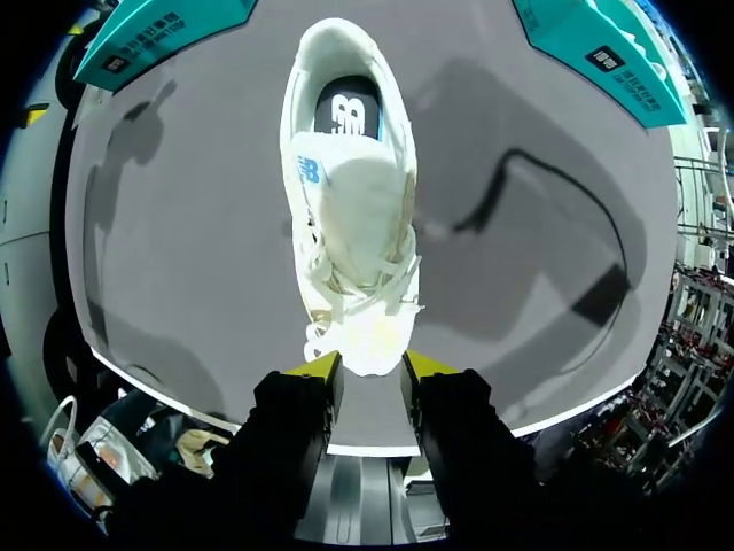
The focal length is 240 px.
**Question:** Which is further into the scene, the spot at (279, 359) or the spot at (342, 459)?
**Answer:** the spot at (342, 459)

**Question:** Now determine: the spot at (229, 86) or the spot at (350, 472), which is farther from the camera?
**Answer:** the spot at (350, 472)

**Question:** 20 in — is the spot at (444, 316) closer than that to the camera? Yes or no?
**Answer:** yes

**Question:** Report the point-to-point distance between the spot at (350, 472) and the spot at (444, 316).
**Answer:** ~20.6 in

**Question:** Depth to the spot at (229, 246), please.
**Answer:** ~9.3 in

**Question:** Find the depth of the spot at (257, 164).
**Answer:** ~8.7 in

